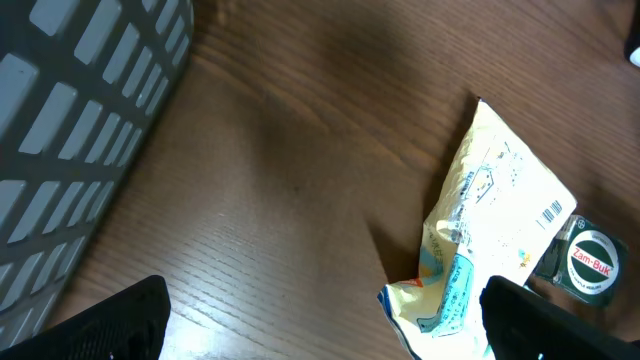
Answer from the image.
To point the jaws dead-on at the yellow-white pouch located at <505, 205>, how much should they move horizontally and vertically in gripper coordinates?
Right 5.6 inches, down 2.1 inches
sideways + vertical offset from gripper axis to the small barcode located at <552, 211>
Right 7.5 inches, down 2.6 inches
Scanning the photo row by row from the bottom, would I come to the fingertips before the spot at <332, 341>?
No
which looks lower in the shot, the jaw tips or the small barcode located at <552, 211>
The jaw tips
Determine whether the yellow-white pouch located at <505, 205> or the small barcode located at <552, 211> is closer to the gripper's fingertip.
The yellow-white pouch
